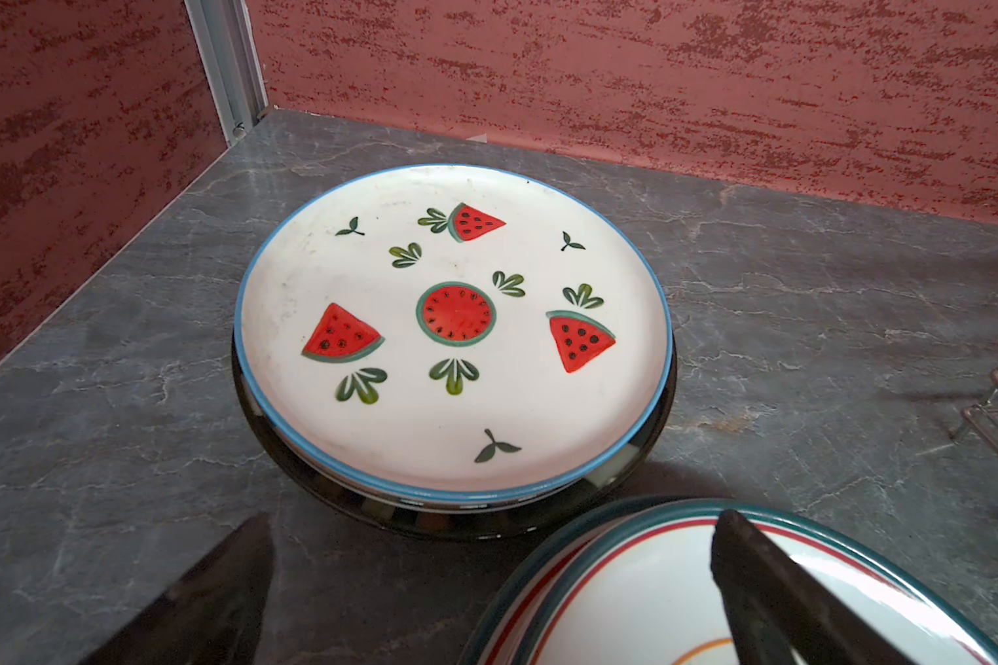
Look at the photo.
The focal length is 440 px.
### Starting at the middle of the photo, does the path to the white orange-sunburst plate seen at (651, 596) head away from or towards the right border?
towards

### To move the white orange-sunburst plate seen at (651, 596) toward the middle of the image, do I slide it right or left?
left

